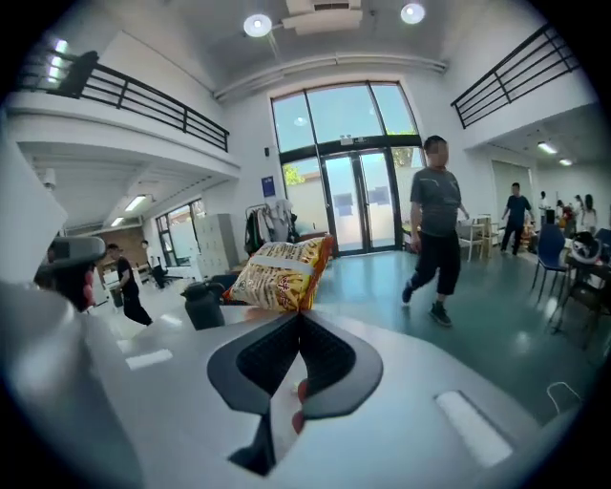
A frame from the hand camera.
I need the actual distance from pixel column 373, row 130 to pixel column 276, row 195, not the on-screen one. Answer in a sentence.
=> It comes to 2.70 m.
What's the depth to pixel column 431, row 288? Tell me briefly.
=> 1.48 m or so.
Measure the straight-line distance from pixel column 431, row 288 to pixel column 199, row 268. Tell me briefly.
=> Around 4.90 m.
